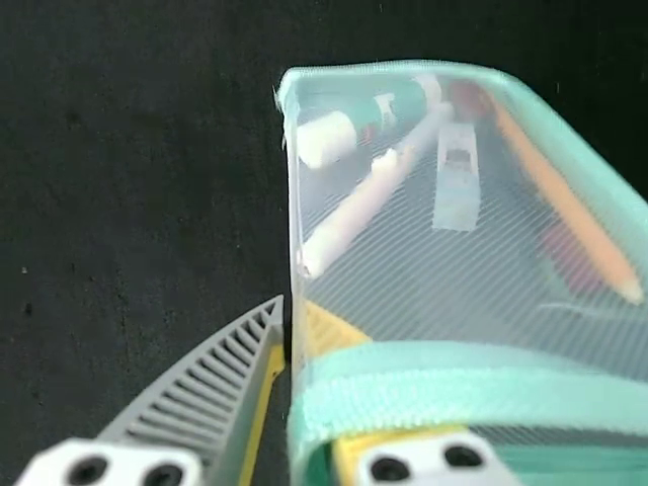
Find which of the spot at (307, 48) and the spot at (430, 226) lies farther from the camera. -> spot at (307, 48)
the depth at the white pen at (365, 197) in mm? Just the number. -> 230
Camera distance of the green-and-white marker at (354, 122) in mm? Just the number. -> 241
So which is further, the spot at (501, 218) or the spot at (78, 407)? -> spot at (78, 407)
